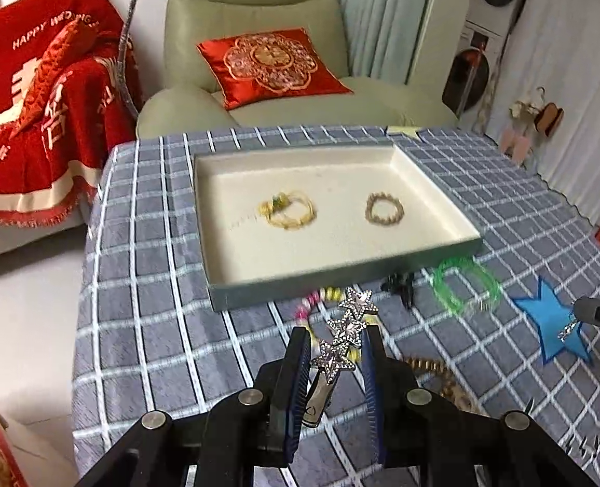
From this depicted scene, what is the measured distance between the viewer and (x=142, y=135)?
2.084 feet

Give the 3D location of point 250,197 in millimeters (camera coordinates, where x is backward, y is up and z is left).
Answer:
(-367, 53, 58)

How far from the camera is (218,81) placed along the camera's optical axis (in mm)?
926

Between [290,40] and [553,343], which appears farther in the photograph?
[290,40]

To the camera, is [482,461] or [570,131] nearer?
[482,461]

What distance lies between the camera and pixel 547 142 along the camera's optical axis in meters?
1.780

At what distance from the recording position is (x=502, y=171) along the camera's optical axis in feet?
1.752

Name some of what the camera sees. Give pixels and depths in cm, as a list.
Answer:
- worktop [151, 314]: 24.9 cm
- armchair [249, 2]: 101.0 cm

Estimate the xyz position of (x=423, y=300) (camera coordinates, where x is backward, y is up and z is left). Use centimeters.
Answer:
(-28.4, -5.4, -11.6)

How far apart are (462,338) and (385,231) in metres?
0.145

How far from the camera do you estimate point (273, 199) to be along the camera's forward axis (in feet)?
1.140

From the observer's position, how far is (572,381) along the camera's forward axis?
214mm

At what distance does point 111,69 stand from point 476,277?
978 mm

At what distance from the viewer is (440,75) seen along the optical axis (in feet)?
4.221

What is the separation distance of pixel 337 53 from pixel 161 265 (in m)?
1.305

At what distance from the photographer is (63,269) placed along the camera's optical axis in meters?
0.915

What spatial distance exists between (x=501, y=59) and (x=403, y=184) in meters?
2.456

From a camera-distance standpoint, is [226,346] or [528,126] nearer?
[226,346]
